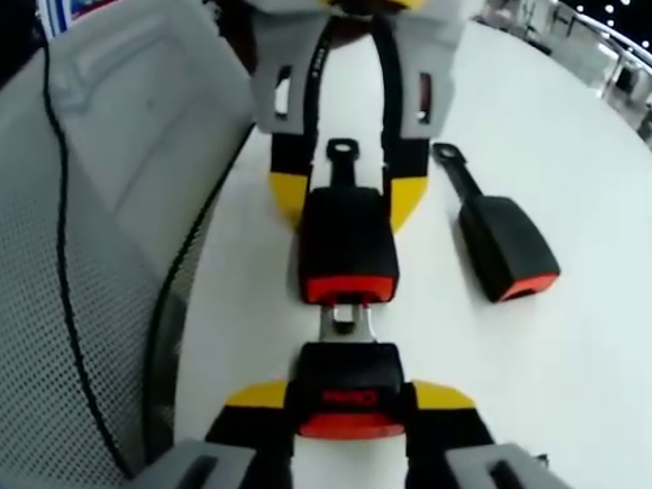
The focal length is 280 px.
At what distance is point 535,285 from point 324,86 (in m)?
0.318

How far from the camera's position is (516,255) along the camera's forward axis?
137mm

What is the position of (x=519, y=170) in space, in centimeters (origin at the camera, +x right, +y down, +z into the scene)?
(19.4, -7.9, 22.4)

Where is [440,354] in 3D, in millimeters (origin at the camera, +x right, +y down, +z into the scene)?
(63, 60, 135)

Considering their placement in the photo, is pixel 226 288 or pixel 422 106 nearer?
pixel 422 106

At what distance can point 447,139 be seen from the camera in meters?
0.246

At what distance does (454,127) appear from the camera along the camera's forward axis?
0.261m

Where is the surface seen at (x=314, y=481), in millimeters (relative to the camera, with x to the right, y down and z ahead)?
(-8, 117, 99)

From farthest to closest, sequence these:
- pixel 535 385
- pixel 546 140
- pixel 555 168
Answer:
pixel 546 140 → pixel 555 168 → pixel 535 385

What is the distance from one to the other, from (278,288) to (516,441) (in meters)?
0.173

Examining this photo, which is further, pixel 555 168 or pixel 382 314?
pixel 555 168

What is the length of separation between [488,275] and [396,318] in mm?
64

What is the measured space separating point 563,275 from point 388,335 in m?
0.155

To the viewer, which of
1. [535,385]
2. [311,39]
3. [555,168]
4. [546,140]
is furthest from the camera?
[546,140]

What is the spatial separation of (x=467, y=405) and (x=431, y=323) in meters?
0.071

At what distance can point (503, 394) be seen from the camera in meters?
0.117

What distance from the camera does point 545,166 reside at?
23.2 centimetres

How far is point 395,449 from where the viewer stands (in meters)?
0.108

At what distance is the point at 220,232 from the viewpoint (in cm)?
18.6

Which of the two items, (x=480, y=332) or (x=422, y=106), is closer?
(x=422, y=106)

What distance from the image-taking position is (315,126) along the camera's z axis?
0.135 meters

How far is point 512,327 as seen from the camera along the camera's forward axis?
0.457 ft

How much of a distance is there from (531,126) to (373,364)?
1.269 feet
